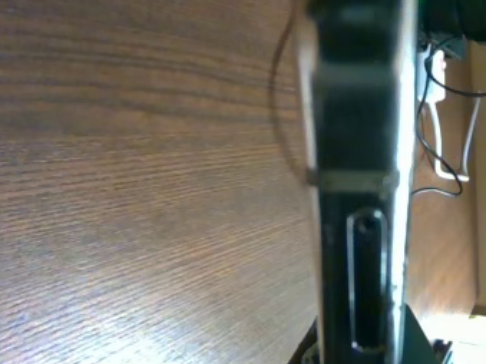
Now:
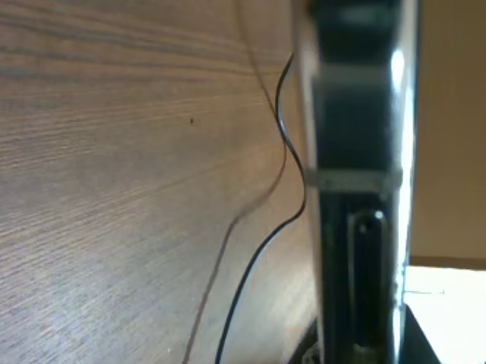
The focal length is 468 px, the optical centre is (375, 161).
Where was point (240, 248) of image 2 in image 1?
hidden
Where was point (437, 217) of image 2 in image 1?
out of view
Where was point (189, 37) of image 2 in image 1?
hidden
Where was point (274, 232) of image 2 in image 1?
hidden
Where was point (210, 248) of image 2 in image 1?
hidden
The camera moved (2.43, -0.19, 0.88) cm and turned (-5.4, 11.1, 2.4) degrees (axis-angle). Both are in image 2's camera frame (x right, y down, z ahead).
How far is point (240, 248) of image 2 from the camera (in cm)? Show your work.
In image 1: hidden, so can't triangulate
Depth: about 39.7 cm
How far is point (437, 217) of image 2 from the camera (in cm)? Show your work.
In image 1: out of view, so can't triangulate
Depth: about 95.5 cm
